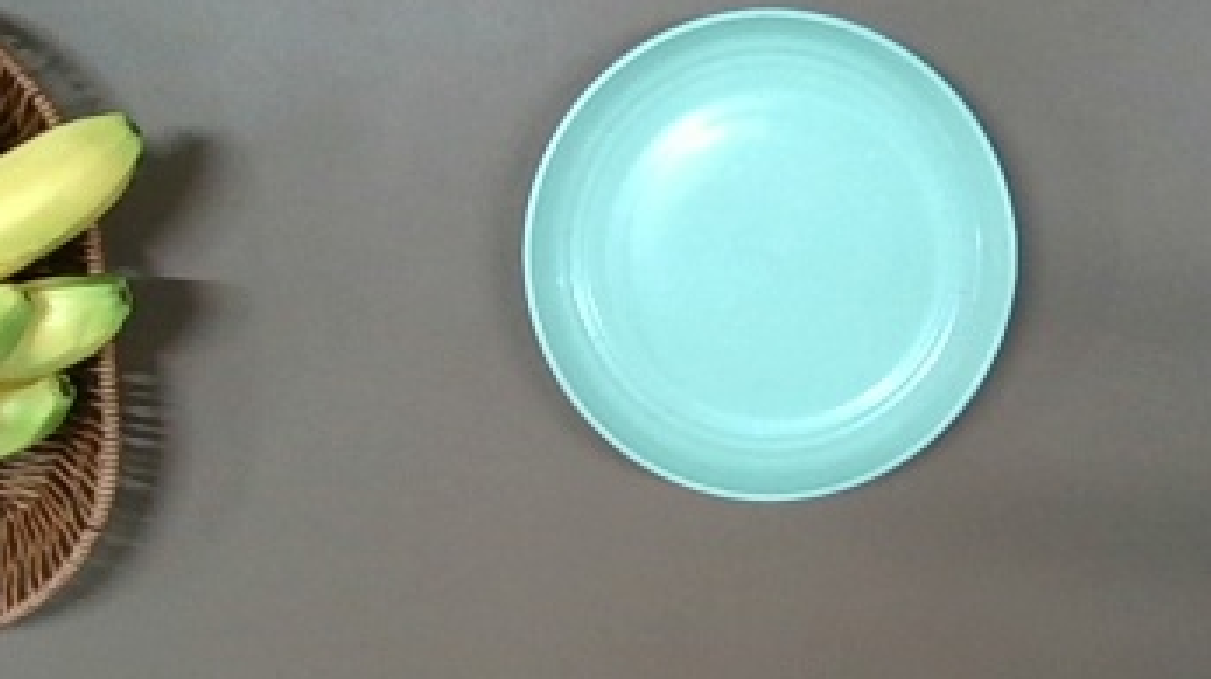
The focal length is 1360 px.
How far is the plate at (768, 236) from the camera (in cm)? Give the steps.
Actual size ~ 20.1 cm
Edges: (771, 8), (771, 498)
Apparent size = 498 - 8 = 490 px
Distance from the camera = focal length * actual size / apparent size = 1360 * 20.1 / 490 = 55.8 cm
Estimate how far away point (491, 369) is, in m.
0.591
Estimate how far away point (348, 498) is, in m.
0.605
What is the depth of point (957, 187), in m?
0.557
